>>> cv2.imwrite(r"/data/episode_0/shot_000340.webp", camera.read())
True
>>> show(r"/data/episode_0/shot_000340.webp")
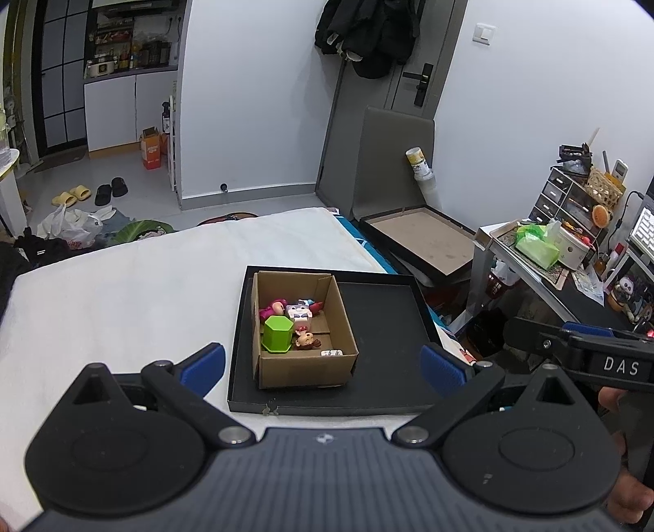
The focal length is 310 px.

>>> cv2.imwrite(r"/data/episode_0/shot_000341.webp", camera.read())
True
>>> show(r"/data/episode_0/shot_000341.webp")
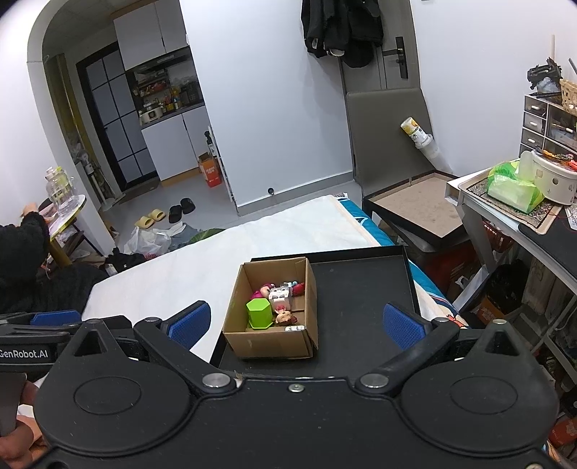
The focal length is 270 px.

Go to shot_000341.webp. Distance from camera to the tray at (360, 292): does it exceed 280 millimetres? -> yes
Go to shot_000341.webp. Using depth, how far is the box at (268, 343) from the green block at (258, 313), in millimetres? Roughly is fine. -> About 97 millimetres.
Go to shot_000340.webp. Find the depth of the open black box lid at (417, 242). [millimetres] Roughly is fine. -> About 1002 millimetres from the camera.
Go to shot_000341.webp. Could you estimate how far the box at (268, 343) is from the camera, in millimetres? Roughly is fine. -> 458 millimetres.
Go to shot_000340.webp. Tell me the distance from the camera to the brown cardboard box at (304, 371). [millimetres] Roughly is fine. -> Around 462 millimetres.
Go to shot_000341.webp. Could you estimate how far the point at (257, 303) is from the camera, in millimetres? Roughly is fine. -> Approximately 565 millimetres.
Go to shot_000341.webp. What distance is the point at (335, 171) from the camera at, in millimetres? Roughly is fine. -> 2019 millimetres.
